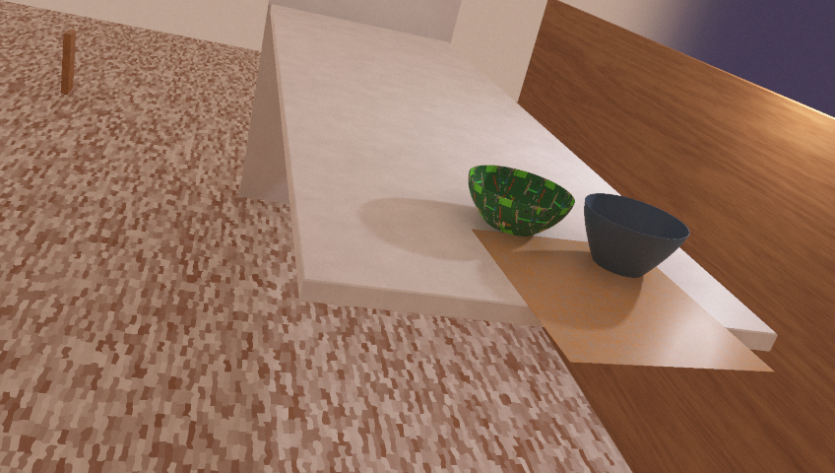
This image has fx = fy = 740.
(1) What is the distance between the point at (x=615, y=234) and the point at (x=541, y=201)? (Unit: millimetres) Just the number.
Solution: 192
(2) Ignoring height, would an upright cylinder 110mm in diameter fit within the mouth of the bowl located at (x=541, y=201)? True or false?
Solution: true
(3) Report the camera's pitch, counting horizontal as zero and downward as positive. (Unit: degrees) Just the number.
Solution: 23
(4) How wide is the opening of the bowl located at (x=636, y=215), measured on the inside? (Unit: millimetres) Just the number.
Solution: 152
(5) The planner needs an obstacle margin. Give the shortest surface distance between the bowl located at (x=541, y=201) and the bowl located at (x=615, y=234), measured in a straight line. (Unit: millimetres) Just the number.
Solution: 16
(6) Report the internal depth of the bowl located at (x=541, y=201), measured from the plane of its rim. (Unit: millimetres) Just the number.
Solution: 56
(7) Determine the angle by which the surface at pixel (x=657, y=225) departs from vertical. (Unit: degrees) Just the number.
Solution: 21
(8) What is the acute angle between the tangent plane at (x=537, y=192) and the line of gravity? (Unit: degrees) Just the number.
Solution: 27
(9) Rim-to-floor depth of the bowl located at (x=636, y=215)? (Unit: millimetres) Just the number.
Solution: 78
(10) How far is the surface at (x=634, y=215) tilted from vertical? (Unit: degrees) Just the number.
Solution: 21
